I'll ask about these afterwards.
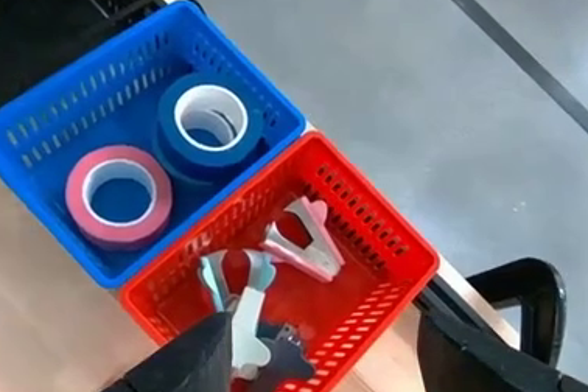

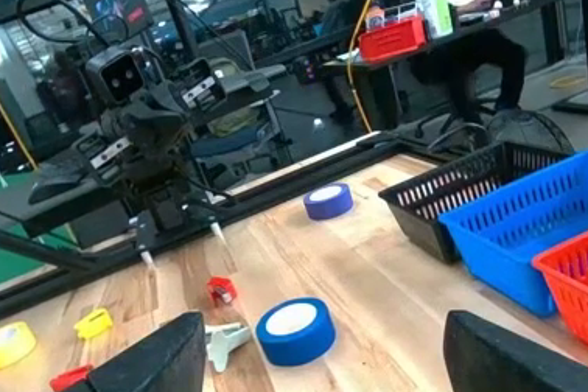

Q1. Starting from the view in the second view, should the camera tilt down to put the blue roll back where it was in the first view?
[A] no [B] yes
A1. [B]

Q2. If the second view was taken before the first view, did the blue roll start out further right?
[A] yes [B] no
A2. [A]

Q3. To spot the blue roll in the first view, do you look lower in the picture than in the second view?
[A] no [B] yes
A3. [A]

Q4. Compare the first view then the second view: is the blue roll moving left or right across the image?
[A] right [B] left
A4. [A]

